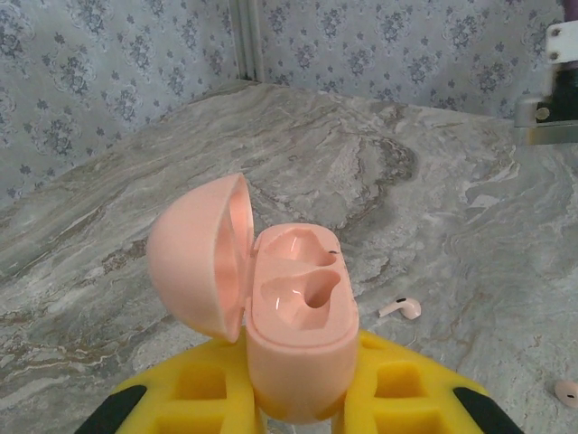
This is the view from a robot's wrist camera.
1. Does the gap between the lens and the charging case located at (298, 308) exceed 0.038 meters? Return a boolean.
true
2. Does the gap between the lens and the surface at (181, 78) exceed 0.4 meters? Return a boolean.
true
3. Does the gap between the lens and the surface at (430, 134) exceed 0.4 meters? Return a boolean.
true
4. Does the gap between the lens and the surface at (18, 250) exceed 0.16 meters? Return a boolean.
true
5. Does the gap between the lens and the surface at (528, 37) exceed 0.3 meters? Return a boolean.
true
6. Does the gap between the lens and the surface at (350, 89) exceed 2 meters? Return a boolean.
false
